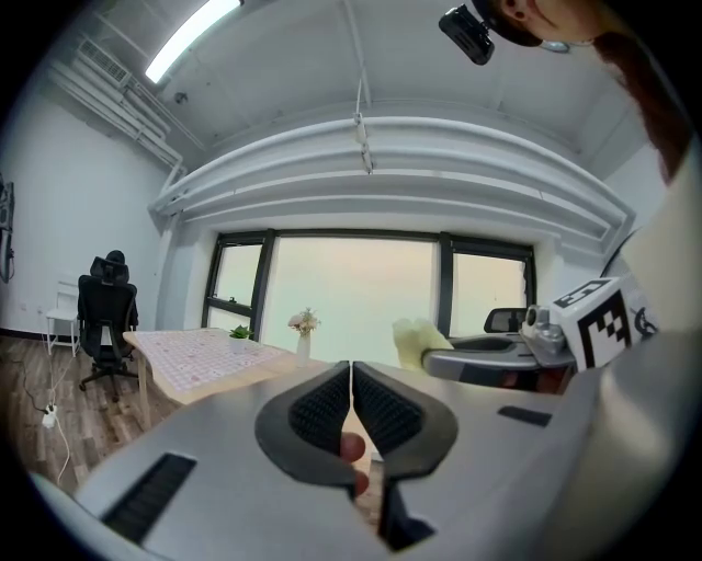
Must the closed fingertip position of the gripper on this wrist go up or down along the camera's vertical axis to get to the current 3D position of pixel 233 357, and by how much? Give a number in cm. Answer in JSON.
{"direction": "down", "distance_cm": 37.4}

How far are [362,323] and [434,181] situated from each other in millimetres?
1255

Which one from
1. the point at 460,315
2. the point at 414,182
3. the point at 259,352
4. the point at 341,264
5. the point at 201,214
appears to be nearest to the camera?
the point at 259,352

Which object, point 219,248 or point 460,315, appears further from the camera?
point 219,248

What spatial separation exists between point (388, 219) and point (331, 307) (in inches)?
34.93

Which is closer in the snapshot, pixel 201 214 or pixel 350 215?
pixel 350 215

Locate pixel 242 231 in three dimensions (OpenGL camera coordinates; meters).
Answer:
(-1.330, 0.617, -1.807)

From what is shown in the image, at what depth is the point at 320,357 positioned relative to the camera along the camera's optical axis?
1419 millimetres

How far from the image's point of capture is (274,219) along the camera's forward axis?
4.709ft

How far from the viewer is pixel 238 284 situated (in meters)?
1.81

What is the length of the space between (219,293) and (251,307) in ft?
2.52

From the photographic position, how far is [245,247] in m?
1.85

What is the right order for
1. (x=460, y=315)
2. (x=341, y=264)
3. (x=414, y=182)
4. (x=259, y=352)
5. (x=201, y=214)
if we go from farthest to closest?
(x=201, y=214) → (x=341, y=264) → (x=460, y=315) → (x=414, y=182) → (x=259, y=352)

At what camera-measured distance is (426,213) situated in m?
1.08

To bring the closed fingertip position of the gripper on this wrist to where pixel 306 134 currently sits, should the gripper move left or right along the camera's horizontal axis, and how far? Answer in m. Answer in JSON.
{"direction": "left", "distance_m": 0.260}

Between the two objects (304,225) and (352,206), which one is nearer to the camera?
(352,206)

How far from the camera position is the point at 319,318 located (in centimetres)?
148.6

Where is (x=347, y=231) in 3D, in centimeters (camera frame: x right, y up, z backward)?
(-3.2, 46.1, -150.3)

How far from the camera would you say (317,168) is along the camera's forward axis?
3.345ft

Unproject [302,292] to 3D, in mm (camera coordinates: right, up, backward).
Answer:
(-468, -103, -1573)

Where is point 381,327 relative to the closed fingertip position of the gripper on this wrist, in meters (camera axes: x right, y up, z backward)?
(0.247, -0.329, -1.238)

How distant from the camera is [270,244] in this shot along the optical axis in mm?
1666

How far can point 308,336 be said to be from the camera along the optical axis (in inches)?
34.87

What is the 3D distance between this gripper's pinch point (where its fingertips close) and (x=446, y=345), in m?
0.11

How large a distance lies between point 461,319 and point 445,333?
19.0 centimetres

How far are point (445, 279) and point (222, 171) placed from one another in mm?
2021

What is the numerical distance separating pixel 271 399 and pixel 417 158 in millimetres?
1205
